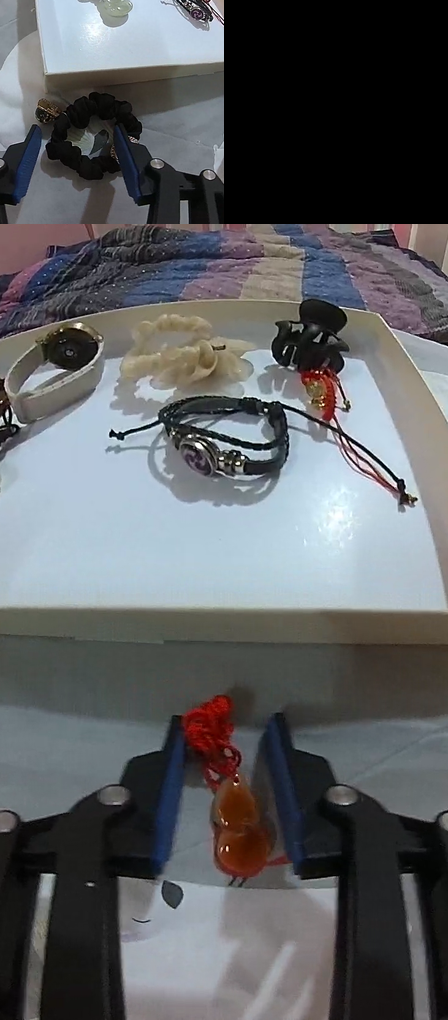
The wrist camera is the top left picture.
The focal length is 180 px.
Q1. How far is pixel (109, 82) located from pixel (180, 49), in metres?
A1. They're about 0.107 m apart.

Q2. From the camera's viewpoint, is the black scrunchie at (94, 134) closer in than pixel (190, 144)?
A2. Yep

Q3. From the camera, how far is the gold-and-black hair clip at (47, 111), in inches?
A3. Depth: 4.6 in.

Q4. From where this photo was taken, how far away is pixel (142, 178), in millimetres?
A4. About 79 mm.

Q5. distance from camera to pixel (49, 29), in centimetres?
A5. About 14.1 cm.

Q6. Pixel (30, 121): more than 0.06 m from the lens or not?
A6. Yep

